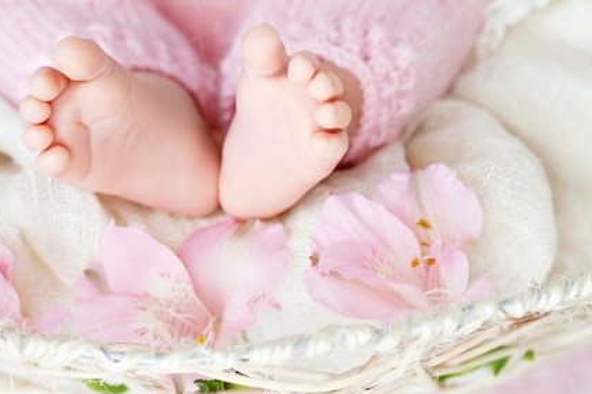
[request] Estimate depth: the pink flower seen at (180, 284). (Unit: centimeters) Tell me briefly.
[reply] 45.2 cm or so.
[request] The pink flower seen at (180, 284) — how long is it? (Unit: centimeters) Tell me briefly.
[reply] It measures roughly 6.3 cm.
